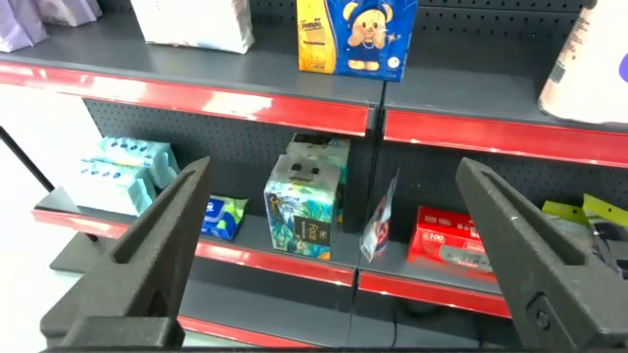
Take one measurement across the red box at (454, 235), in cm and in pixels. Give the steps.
True size ≈ 10.2 cm
Edges: (450, 262), (458, 214)
Size in the image = √((458 - 450)² + (262 - 214)²) = 49 px
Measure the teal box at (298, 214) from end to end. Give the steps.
True size ≈ 20.9 cm
Edges: (292, 252), (308, 159)
Size in the image = √((308 - 292)² + (252 - 159)²) = 94 px
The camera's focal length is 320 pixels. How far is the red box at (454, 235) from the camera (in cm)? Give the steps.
Depth = focal length · true size / size in the image = 320 · 10.2 / 49 = 66.6 cm
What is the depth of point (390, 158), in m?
0.809
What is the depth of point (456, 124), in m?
0.421
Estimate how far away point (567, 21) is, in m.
0.568
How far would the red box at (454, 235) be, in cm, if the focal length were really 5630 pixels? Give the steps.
Depth = focal length · true size / size in the image = 5630 · 10.2 / 49 = 1172.0 cm
